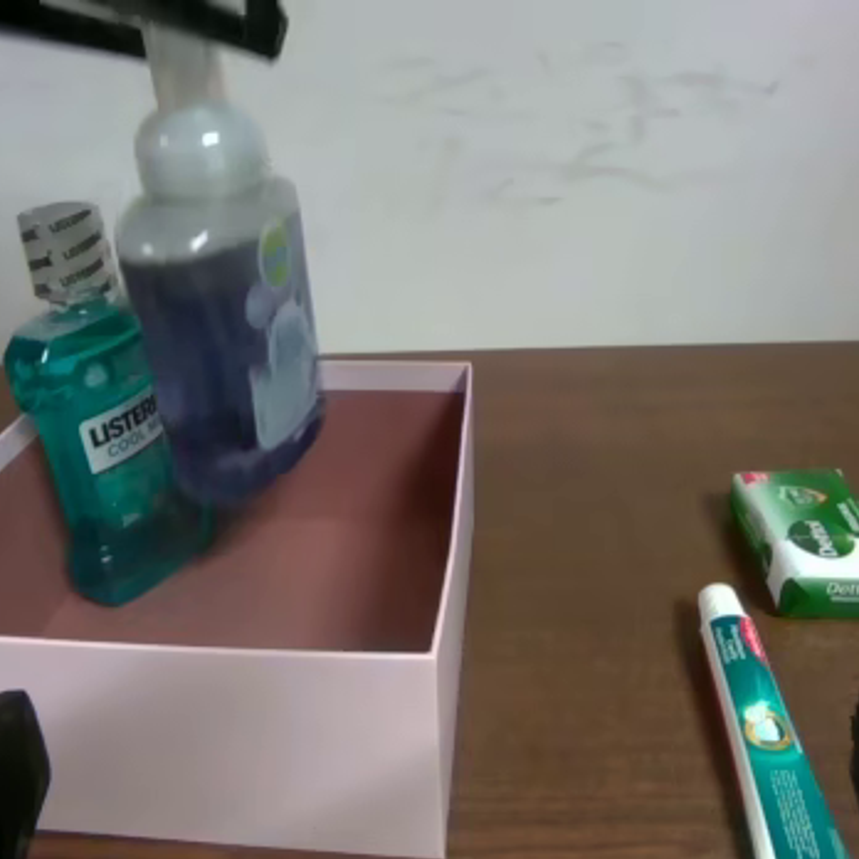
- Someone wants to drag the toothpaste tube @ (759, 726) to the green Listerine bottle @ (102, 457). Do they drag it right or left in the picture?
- left
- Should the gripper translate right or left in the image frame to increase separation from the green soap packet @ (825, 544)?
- left
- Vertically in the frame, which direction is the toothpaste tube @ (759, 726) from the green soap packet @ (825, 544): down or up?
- down
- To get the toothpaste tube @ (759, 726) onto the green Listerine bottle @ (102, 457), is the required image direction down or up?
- up
